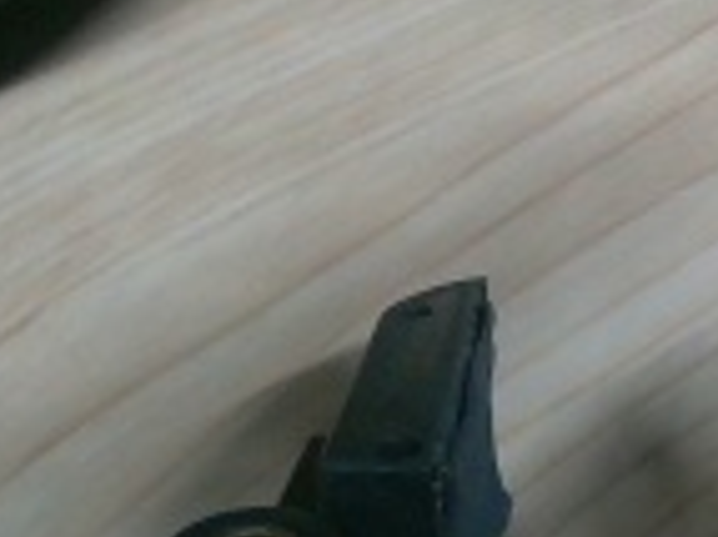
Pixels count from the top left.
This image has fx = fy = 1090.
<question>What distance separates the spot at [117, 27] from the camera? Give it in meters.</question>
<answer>Around 0.144 meters.</answer>
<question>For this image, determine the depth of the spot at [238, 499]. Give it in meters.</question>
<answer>The camera is 0.114 meters from the spot at [238, 499].</answer>
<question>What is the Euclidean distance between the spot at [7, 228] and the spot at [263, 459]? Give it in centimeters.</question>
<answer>About 4.1 centimeters, straight-line.</answer>
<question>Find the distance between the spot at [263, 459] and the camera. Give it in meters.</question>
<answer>0.116 meters from the camera.</answer>
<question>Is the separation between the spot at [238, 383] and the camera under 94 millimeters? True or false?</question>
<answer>false</answer>
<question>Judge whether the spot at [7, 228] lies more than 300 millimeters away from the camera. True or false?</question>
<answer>false</answer>
